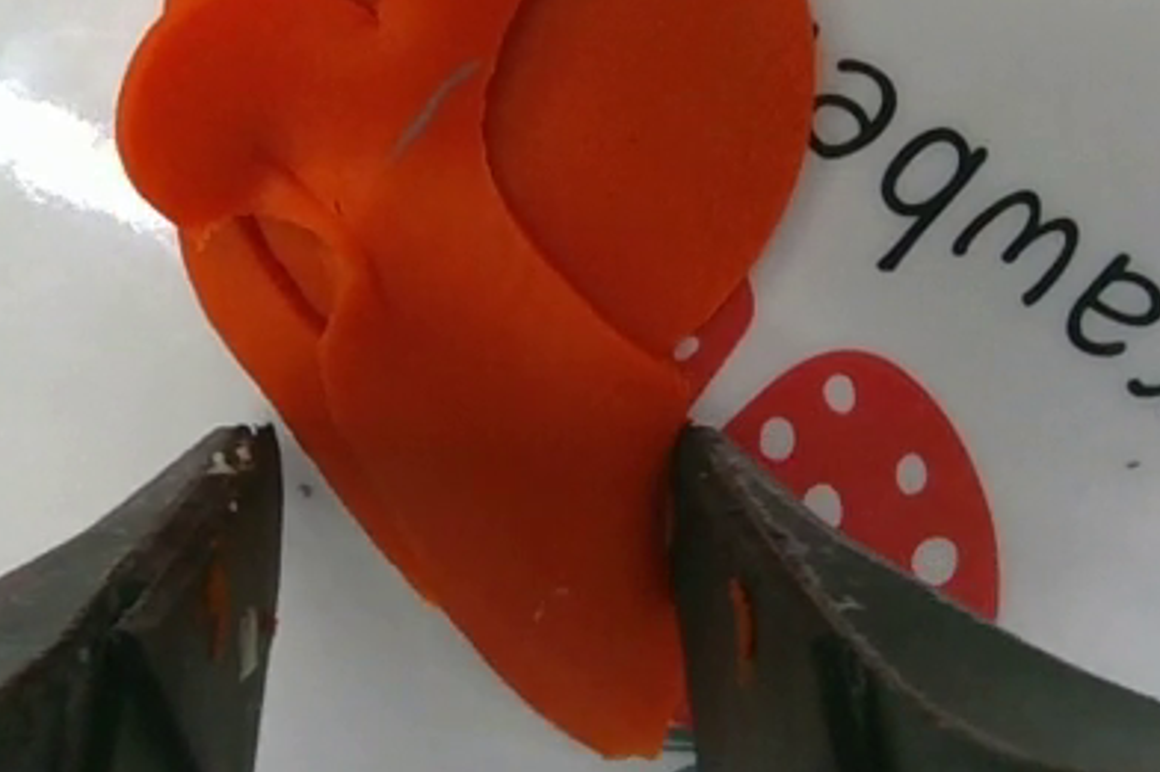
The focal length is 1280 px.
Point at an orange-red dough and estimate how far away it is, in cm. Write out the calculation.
Location: (466, 116)
Opposite edges: (130, 71), (776, 219)
Apparent size = sqrt((776 - 130)^2 + (219 - 71)^2) = 663 px
True size ≈ 7.1 cm
Distance = focal length * true size / apparent size = 1280 * 7.1 / 663 = 13.7 cm
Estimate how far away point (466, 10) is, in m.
0.134
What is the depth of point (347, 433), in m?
0.147
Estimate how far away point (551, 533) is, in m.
0.149
